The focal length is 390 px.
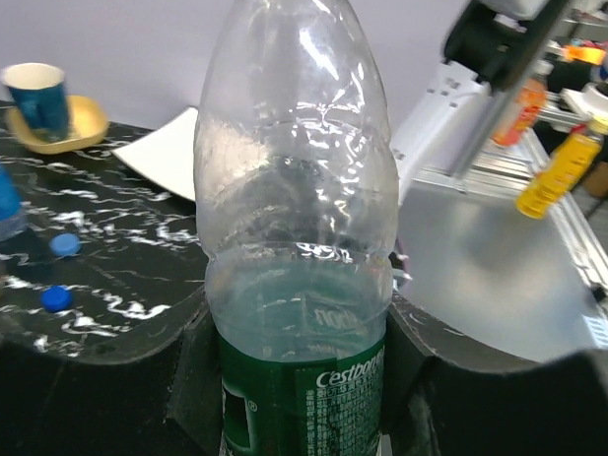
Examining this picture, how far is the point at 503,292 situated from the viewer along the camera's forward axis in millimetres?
648

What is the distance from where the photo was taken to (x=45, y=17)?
27.28 inches

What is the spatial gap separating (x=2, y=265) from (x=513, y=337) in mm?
749

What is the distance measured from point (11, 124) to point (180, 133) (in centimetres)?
27.6

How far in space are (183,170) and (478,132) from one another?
581 mm

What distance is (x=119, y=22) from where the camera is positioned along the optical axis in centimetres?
69.0

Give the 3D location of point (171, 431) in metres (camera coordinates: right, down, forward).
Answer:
(-0.023, 0.036, 0.066)

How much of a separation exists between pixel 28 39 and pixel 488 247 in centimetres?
94.8

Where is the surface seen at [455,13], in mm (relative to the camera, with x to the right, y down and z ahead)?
(254, -359, 638)

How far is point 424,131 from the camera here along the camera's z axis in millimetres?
464

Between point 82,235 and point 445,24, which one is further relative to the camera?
point 445,24

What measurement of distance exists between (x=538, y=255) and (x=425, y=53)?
43.9 centimetres

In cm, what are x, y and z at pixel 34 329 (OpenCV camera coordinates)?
(-32.9, 12.4, 46.8)

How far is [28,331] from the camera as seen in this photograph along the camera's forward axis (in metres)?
0.465

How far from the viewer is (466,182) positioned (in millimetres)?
847

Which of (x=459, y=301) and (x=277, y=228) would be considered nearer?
(x=277, y=228)

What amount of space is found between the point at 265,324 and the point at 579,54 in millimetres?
1895

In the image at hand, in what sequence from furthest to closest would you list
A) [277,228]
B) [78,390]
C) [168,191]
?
[168,191] → [277,228] → [78,390]

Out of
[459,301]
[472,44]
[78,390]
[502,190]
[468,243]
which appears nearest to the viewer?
[78,390]

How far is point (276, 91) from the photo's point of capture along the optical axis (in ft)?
0.289

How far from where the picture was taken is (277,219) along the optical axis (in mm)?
87

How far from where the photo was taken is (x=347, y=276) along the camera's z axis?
0.088m

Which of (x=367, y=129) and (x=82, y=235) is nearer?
(x=367, y=129)
